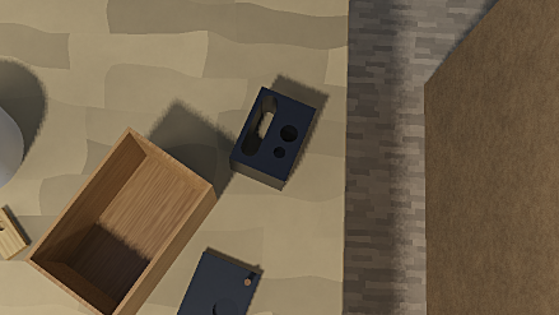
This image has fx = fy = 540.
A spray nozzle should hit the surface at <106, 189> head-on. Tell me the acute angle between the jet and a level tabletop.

0 deg

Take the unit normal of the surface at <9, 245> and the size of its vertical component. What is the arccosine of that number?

1 deg

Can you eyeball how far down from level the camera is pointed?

76 deg

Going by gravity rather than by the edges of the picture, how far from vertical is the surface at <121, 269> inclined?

90 deg

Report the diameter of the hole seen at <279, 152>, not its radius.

15 mm

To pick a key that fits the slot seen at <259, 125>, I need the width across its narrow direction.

22 mm

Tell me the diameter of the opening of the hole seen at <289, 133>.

23 mm

